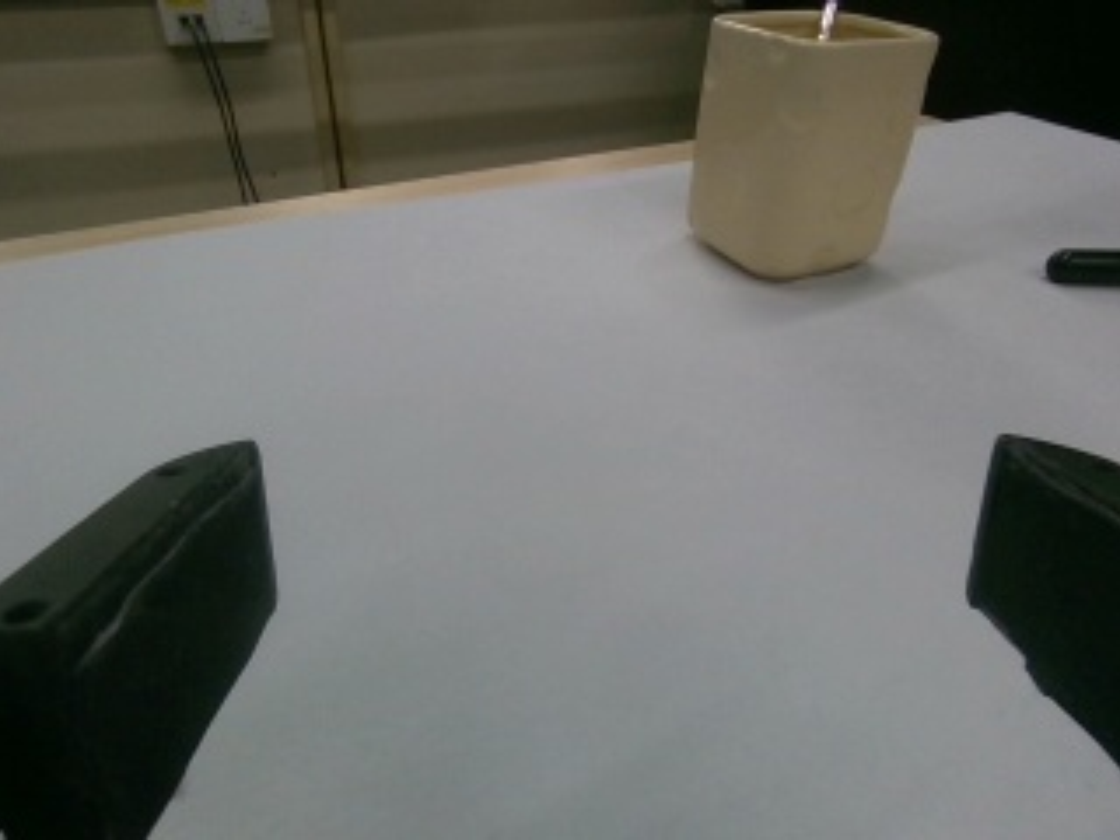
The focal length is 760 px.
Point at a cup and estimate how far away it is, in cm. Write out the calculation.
Position in the image: (810, 103)
Edges: (698, 127), (906, 162)
Apparent span = sqrt((906 - 698)^2 + (162 - 127)^2) = 211 px
Actual span ≈ 9.7 cm
Distance from the camera = focal length * actual span / apparent span = 760 * 9.7 / 211 = 34.9 cm
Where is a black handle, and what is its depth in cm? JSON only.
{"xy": [1072, 267], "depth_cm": 37.5}
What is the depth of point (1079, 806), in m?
0.166
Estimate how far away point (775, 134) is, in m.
0.331
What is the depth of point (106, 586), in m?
0.062
